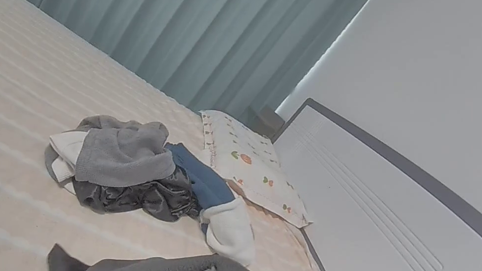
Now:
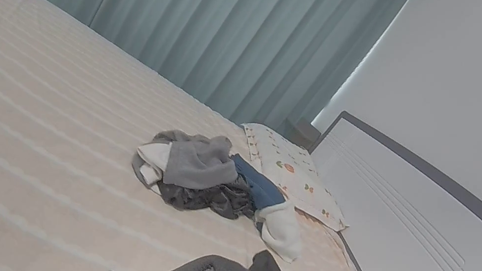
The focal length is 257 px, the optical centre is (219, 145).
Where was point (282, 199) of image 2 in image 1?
[231, 197]
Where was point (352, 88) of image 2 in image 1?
[319, 75]
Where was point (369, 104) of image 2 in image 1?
[338, 92]
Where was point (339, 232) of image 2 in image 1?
[302, 228]
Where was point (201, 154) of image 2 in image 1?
[124, 144]
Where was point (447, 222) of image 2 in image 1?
[422, 221]
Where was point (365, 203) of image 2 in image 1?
[331, 197]
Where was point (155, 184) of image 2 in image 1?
[69, 182]
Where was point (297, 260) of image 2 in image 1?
[251, 266]
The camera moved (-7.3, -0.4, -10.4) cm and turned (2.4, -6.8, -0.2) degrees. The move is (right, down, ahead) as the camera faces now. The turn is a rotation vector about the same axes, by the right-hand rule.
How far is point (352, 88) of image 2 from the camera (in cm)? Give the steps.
In image 1: (319, 75)
Lens distortion: too large to triangulate
Depth ≈ 155.3 cm
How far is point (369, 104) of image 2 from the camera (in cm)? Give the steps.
In image 1: (338, 92)
Lens distortion: too large to triangulate
Depth ≈ 128.8 cm
